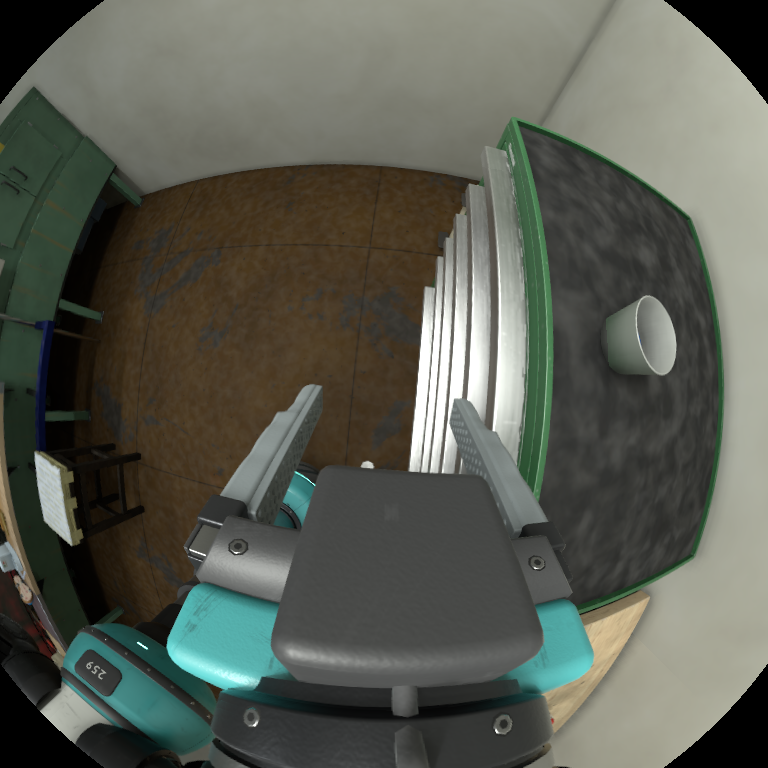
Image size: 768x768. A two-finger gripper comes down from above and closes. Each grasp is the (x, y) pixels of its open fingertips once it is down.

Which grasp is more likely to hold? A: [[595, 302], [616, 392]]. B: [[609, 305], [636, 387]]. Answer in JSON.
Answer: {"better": "B", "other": "slips"}

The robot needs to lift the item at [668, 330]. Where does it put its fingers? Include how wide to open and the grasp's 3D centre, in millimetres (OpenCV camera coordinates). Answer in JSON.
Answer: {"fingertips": [[626, 298], [645, 381]], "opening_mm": 90, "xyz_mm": [268, -47, 216]}

